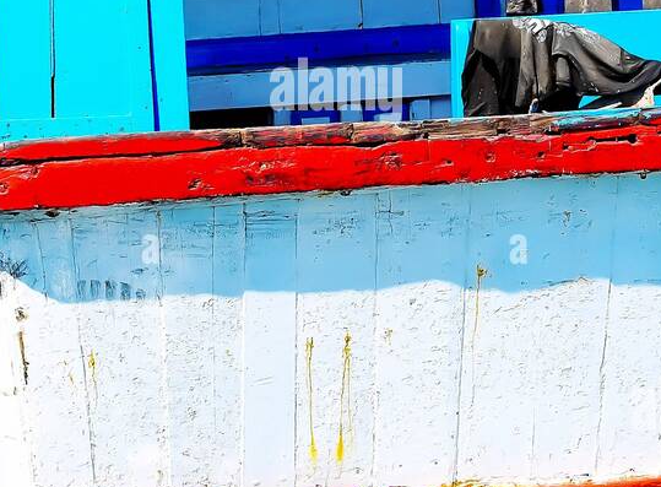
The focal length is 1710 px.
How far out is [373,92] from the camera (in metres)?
6.98

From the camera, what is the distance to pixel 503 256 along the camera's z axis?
4554 millimetres

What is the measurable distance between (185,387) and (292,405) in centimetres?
29

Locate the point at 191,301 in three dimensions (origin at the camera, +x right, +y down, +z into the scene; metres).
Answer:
(-0.36, 0.15, 4.47)

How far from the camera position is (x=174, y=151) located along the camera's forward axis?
4.31 m

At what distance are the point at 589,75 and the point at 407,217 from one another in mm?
1284

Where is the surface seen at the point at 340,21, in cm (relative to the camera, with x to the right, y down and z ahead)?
(4, -91, 699)

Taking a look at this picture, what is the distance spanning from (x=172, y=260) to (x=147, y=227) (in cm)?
11

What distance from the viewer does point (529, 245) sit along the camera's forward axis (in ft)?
14.9

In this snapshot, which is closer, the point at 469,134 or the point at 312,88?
the point at 469,134

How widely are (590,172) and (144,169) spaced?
1162mm

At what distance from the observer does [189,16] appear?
273 inches

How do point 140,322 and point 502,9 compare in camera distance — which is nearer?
point 140,322

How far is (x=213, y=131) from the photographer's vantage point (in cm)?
432

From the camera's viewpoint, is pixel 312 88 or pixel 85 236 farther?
pixel 312 88

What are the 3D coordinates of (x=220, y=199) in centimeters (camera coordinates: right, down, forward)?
(-28, -11, 437)

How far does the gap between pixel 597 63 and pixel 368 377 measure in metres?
1.51

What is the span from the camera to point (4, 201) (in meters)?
4.28

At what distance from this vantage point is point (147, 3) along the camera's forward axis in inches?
198

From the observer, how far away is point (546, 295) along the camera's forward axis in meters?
4.61
